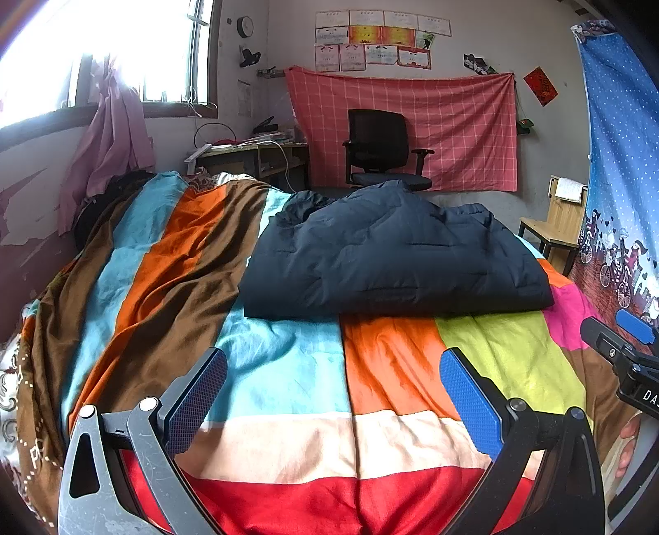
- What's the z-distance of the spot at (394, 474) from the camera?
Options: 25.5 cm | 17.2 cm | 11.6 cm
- 17.2 cm
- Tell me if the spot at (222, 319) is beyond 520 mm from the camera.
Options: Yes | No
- No
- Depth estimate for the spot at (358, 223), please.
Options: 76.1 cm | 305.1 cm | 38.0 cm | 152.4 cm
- 38.0 cm
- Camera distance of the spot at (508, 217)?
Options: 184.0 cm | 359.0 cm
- 184.0 cm
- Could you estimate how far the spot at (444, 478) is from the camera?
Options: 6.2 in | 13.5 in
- 6.2 in
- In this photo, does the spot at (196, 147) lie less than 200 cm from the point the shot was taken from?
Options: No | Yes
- Yes
